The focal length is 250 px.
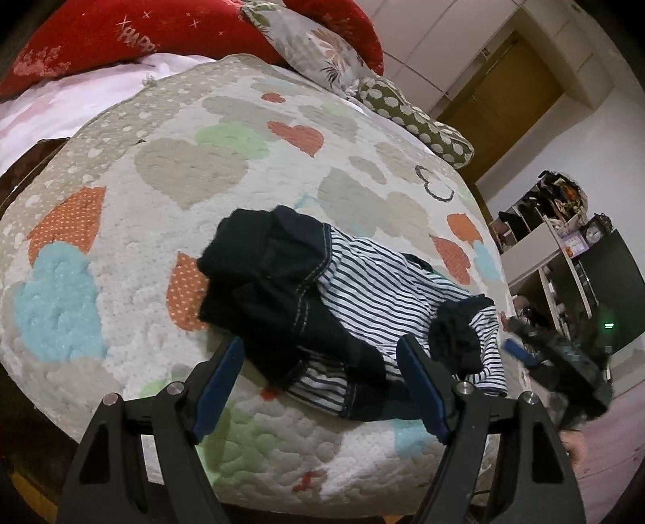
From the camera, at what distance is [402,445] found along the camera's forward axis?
16.2cm

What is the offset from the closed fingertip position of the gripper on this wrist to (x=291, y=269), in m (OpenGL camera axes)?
(-0.018, 0.036, -0.030)

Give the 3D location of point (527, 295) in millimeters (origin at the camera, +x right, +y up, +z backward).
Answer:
(1450, -174, -1286)

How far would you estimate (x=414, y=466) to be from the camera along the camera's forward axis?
156 mm

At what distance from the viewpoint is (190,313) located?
0.146m

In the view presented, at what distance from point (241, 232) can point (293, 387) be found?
0.109 m

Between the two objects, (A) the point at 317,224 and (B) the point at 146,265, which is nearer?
(B) the point at 146,265

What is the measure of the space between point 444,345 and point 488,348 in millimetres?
61

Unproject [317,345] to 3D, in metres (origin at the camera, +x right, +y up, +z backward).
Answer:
(-0.002, -0.045, -0.145)

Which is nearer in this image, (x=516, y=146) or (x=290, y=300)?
(x=290, y=300)

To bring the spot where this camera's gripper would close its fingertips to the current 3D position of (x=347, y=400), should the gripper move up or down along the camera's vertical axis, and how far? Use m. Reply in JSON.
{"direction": "down", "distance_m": 0.053}

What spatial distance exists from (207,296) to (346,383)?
4.28 inches

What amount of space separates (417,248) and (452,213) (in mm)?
198

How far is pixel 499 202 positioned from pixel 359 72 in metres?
2.479

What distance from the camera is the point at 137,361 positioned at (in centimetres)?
11.4

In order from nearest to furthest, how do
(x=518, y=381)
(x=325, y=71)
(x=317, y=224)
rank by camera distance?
(x=317, y=224) → (x=518, y=381) → (x=325, y=71)

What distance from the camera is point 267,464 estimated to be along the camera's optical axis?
0.121 meters

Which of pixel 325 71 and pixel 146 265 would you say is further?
pixel 325 71

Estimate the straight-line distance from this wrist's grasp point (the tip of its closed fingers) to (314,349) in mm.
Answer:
20

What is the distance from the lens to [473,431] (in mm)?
51

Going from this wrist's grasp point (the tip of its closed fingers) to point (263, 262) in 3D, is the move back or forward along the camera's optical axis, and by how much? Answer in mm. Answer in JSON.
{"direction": "forward", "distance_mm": 25}

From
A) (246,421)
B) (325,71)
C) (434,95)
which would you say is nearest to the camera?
(246,421)

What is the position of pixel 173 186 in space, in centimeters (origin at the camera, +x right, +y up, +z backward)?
(-13.4, 7.7, -18.8)

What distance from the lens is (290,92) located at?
1.308 feet

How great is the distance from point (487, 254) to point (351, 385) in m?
0.428

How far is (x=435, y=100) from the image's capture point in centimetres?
155.9

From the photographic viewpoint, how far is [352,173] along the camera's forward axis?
1.083ft
